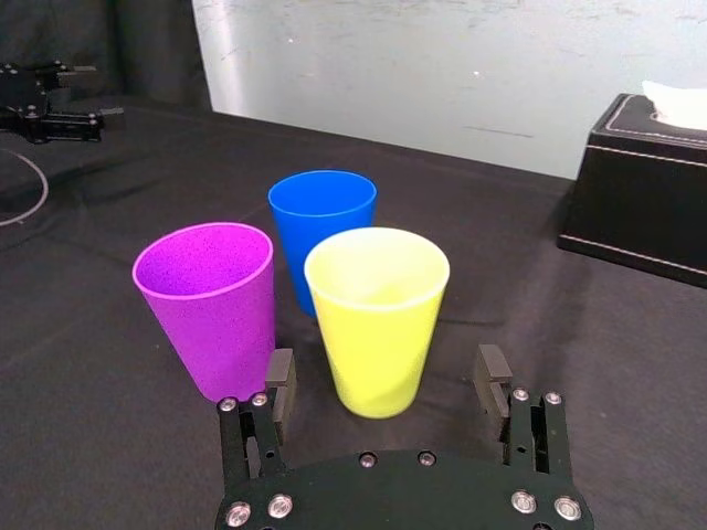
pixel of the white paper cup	not in this picture
farthest of the spot at column 381, row 52 and the spot at column 370, row 476	the spot at column 381, row 52
the purple cup located at column 211, row 309 vs the spot at column 230, row 242 nearer	the purple cup located at column 211, row 309
range to the yellow-green cup located at column 376, row 320	0.167 m
